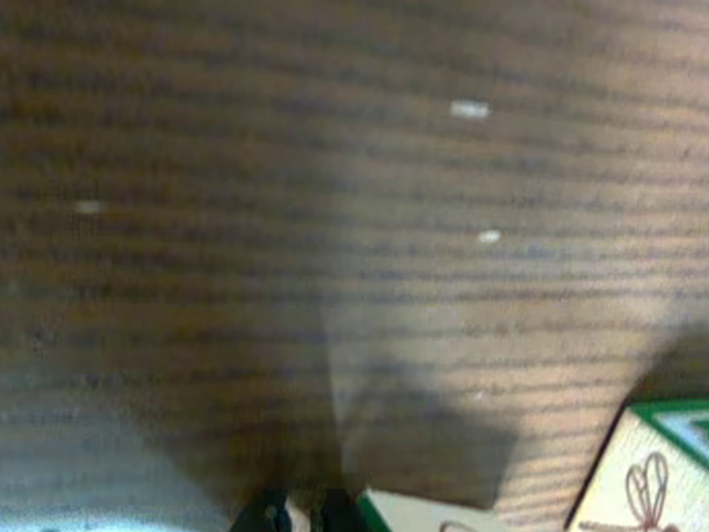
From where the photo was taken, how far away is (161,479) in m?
0.083

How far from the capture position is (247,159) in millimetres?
71

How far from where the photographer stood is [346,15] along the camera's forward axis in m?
0.069

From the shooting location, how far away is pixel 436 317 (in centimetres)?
9.2

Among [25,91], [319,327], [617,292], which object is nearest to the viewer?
[25,91]

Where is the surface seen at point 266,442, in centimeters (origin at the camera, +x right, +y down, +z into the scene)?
(-1.2, 2.4, 8.8)

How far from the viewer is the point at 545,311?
0.329 feet

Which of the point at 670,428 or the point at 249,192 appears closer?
the point at 249,192

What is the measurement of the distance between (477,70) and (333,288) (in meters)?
0.030

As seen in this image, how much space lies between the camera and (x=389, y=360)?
0.091 metres

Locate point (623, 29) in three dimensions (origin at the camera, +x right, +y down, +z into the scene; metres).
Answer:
(0.033, -0.029, 0.085)

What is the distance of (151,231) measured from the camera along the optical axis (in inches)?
2.72

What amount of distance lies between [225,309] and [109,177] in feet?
0.067

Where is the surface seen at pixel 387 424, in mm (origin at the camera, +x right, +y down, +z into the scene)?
(5, 23, 96)

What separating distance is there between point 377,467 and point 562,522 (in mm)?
49

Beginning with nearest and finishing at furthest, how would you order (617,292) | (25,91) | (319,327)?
(25,91), (319,327), (617,292)

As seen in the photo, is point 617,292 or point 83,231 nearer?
point 83,231

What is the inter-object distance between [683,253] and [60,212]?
0.301 ft

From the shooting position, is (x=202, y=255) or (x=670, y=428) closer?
(x=202, y=255)

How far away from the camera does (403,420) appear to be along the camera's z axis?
97 mm

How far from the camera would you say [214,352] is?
79 millimetres

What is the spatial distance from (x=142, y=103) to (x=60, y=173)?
1.0cm

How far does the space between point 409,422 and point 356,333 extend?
0.064 ft
